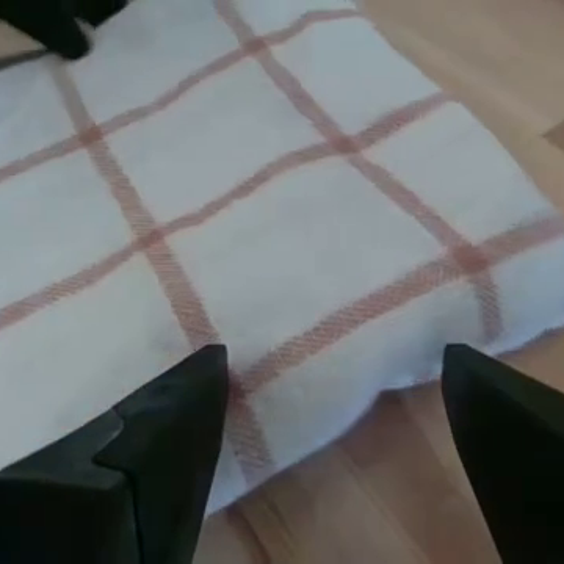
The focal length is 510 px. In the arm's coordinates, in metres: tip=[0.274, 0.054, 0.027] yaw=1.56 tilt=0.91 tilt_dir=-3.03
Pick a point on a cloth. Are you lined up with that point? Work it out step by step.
Cloth: at (221, 185)
Spot straight below the gripper: (350, 399)
Offset right in the picture ≈ -0.037 m
Offset up in the picture ≈ 0.067 m
Picture right, in the arm's axes = (cos(yaw), sin(yaw)) = (cos(1.56), sin(1.56)) = (0.011, 1.000)
Picture up, in the arm's axes = (-sin(yaw), cos(yaw)) = (-1.000, 0.011)
Move = offset right × picture right + offset up × picture up = -0.037 × (0.011, 1.000) + 0.067 × (-1.000, 0.011) = (-0.067, -0.036) m
Goal = tip + move = (0.274, 0.054) + (-0.067, -0.036) = (0.207, 0.018) m
Distance to move = √((-0.067)² + (-0.036)²) = 0.076 m
Lined up (within 0.02 m)? 0.076 ≥ 0.02, so no
